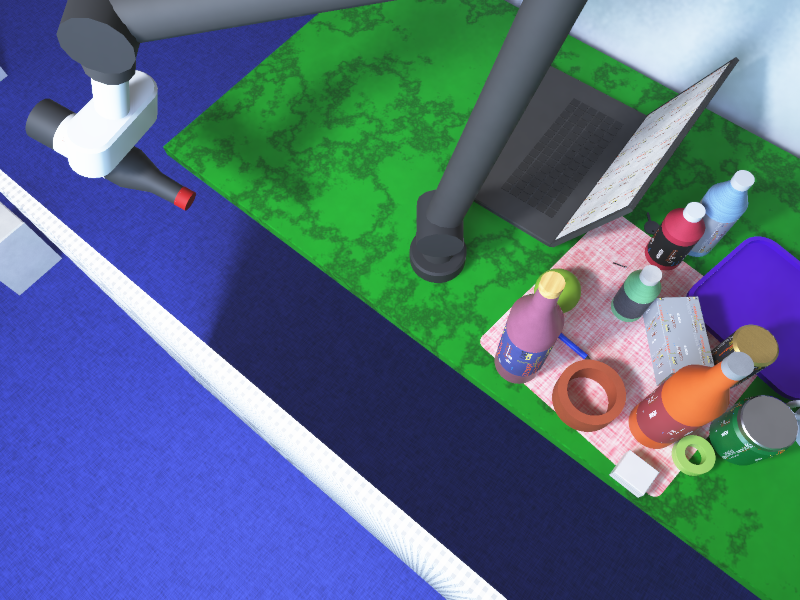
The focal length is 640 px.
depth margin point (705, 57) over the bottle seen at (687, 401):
40 centimeters
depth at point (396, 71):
133 centimeters
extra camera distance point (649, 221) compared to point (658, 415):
27 centimeters
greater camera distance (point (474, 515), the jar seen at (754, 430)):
point (474, 515)
